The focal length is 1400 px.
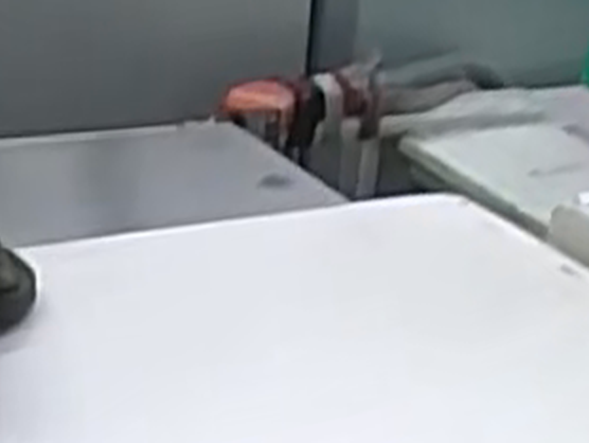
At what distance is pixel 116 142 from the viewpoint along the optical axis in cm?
95.4

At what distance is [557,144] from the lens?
4.778 feet

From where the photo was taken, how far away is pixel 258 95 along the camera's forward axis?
1260 mm

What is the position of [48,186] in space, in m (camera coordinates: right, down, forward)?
(-0.160, -0.022, 0.933)

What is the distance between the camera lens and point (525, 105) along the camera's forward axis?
4.935ft

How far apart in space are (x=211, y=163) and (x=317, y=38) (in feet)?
1.43

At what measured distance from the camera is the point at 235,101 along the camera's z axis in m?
1.25

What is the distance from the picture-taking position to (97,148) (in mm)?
953

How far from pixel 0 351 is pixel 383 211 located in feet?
1.01

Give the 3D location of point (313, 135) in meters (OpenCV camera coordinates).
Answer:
(0.018, -0.081, 1.328)

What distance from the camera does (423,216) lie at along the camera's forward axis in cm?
87.7

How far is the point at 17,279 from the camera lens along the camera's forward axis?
666mm

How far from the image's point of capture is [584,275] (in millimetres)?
856

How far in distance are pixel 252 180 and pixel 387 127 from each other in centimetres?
45.8

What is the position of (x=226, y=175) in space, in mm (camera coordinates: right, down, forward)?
(-46, -31, 963)
